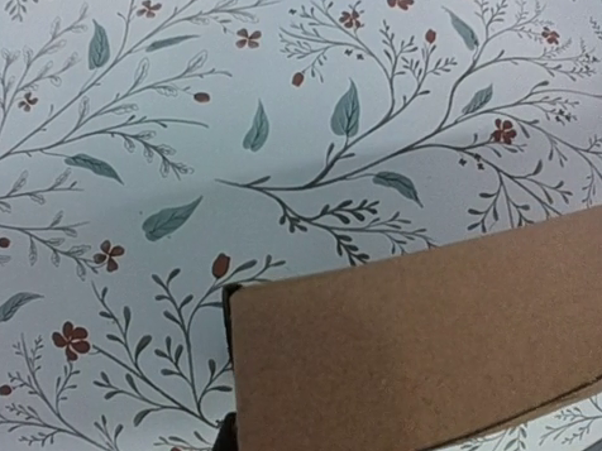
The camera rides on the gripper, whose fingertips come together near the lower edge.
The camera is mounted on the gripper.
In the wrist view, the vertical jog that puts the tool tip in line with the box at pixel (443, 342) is 3.1 centimeters up.
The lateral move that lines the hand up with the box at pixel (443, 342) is 3.8 centimeters to the right.
